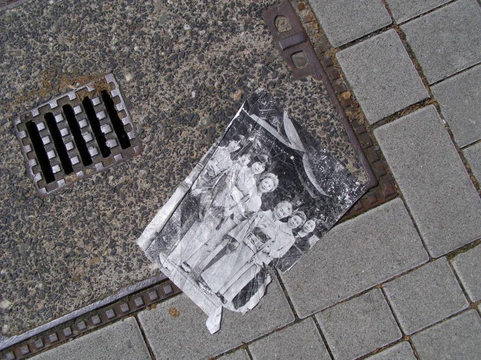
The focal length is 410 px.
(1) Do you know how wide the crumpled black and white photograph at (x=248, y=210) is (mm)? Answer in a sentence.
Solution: The crumpled black and white photograph at (x=248, y=210) measures 213mm across.
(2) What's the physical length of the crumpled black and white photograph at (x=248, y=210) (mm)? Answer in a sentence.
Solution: The object referred to as the crumpled black and white photograph at (x=248, y=210) is roughly 310mm long.
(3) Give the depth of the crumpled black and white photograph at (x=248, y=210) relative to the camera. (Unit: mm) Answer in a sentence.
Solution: The crumpled black and white photograph at (x=248, y=210) is at a depth of 640mm.
